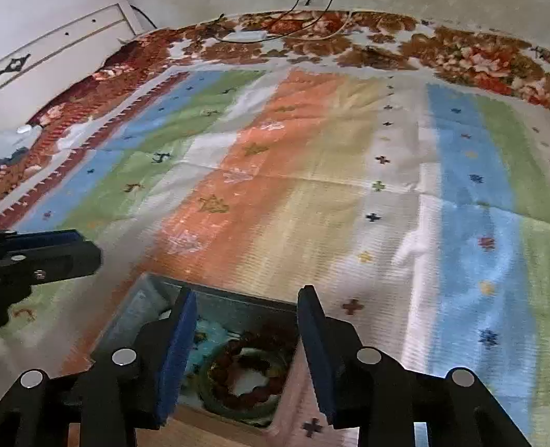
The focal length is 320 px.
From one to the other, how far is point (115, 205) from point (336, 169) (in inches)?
12.12

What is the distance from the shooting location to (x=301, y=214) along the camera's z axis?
366mm

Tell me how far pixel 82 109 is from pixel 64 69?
1.127 feet

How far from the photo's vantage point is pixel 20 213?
0.423 m

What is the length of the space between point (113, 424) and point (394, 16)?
42.84 inches

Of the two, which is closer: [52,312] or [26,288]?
[26,288]

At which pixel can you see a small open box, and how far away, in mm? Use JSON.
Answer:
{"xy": [220, 296], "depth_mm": 226}

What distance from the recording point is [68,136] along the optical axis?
613 millimetres

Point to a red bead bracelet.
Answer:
(248,373)

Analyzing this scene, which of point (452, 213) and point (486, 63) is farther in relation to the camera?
point (486, 63)

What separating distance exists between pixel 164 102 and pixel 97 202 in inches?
13.37

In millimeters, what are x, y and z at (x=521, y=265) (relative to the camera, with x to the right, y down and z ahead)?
(275, 47, 276)

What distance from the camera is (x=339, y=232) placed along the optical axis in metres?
0.340

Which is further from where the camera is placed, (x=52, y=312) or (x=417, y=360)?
(x=52, y=312)

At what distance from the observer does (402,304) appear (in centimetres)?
26.7

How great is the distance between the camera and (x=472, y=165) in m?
0.395

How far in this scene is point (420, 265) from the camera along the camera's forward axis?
0.296 meters

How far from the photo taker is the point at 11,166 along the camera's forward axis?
53.5 cm

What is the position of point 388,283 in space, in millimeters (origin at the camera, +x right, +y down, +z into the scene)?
(108, 57, 287)

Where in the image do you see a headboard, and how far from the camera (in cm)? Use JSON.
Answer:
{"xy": [8, 78], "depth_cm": 66.7}
